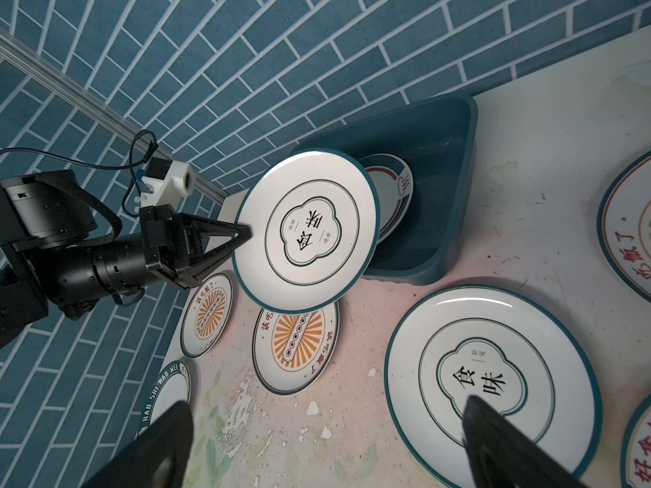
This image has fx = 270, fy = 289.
which nearer the spot at pixel (646, 424) vs the spot at pixel (485, 224): The spot at pixel (646, 424)
the spot at pixel (287, 203) range from camera: 33.1 centimetres
distance from camera to the spot at pixel (353, 445): 31.9 centimetres
depth reading for the spot at pixel (624, 416): 21.2 centimetres
the spot at pixel (125, 276) depth: 27.3 centimetres
